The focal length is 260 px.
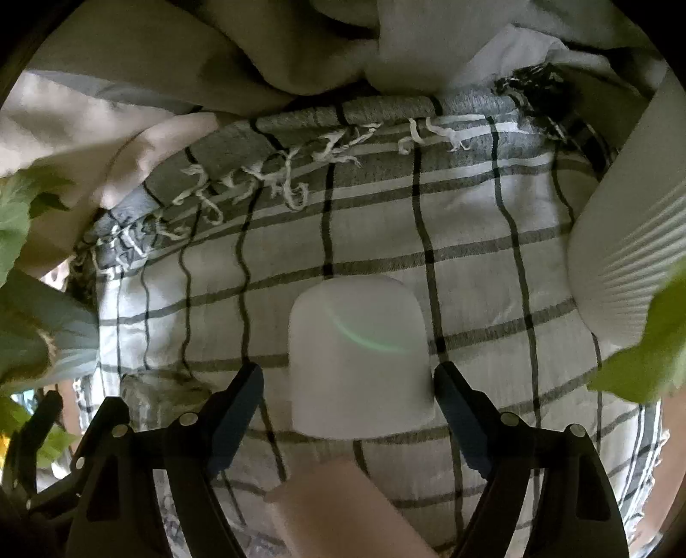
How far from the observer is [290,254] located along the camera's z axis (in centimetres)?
17.4

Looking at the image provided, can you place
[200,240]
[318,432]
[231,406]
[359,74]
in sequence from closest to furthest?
[231,406]
[318,432]
[359,74]
[200,240]

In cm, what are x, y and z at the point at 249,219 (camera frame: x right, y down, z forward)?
(-7.2, -5.6, 18.3)

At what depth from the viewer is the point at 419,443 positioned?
13.9 cm

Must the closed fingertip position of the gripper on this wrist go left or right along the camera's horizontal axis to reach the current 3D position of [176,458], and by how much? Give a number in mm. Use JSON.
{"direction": "left", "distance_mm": 49}

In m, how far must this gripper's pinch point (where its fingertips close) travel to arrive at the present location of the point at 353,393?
0.03

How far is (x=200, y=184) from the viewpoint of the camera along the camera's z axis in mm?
173

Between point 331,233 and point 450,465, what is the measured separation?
0.17 meters

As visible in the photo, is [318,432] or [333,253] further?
[333,253]

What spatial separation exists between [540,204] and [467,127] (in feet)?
0.25

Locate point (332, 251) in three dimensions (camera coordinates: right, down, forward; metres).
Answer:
(-0.009, -0.027, 0.169)

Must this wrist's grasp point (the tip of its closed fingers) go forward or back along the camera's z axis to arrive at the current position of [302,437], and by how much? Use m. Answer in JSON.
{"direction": "forward", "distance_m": 0.023}

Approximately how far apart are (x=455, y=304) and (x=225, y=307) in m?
0.16

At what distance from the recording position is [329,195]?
175 millimetres

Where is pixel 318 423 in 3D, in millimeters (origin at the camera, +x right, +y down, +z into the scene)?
(-12, 56, 104)

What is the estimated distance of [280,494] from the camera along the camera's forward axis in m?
0.10

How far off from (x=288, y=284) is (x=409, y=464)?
14.0 centimetres

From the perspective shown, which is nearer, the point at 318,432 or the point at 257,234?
the point at 318,432

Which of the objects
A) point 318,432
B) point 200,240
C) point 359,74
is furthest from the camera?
point 200,240

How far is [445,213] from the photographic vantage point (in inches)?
6.27

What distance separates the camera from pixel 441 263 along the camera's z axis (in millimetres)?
155

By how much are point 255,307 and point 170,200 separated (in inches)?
5.26

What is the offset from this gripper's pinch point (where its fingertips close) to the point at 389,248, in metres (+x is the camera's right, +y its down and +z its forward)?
(0.026, -0.065, 0.033)

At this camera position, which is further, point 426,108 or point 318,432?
point 426,108

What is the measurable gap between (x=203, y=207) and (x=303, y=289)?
4.74 inches

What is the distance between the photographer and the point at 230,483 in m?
0.15

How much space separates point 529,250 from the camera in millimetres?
144
